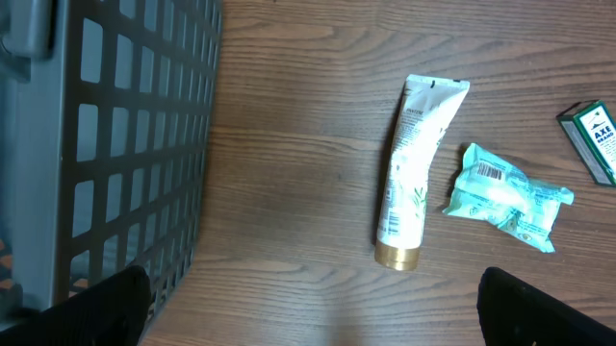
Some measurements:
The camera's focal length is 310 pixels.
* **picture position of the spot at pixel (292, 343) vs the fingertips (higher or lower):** lower
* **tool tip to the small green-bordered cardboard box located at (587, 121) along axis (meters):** 0.24
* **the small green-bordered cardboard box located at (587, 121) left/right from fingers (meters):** 0.29 right
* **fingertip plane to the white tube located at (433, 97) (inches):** 9
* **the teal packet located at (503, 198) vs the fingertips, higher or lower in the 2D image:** higher
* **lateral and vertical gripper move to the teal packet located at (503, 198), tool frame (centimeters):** 20 right and 9 down
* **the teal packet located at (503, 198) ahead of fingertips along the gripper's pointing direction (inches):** 8
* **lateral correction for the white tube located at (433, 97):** right
